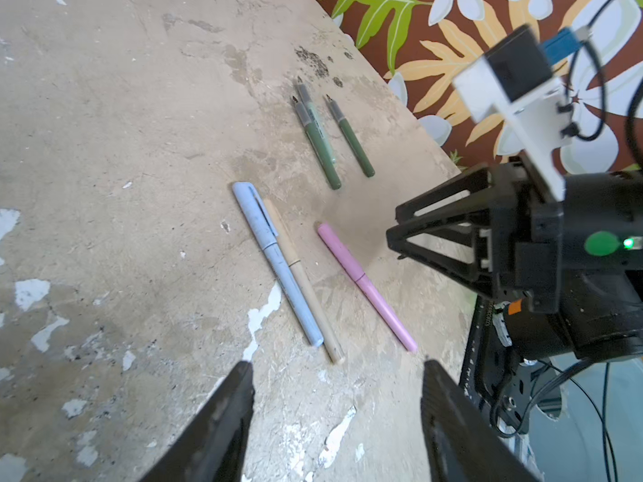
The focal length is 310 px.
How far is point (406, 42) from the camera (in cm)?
58.6
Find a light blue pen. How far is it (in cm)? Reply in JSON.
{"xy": [250, 203], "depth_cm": 24.9}
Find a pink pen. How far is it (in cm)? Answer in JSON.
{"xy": [350, 265], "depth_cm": 28.5}
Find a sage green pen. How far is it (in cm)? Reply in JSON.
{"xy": [332, 104], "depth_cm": 40.6}
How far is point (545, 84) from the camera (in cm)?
16.4
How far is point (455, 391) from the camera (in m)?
0.078
